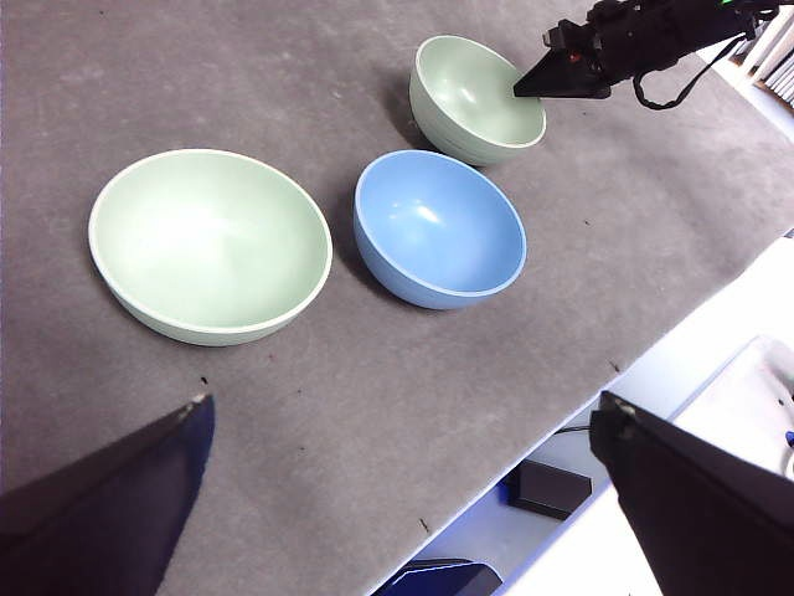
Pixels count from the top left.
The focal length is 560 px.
The blue bowl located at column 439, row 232, left of the hand or right of it? Answer: Right.
How far does the camera sit from the blue bowl (cm)? Answer: 47.9 centimeters.
